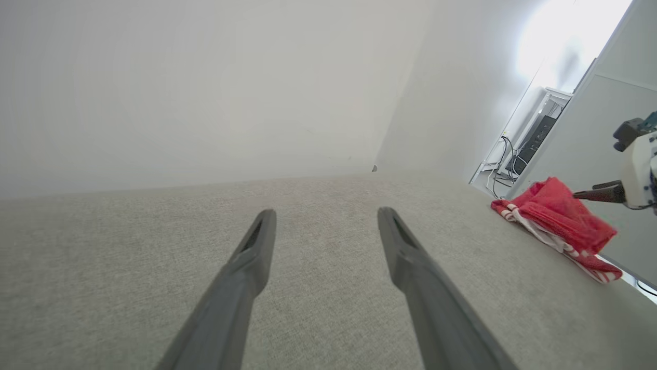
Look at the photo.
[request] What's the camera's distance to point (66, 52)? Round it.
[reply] 26 centimetres.
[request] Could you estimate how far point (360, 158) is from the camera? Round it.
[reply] 69 centimetres.
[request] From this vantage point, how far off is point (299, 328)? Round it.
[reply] 17 centimetres.
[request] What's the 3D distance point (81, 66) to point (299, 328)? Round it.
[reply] 37 centimetres.
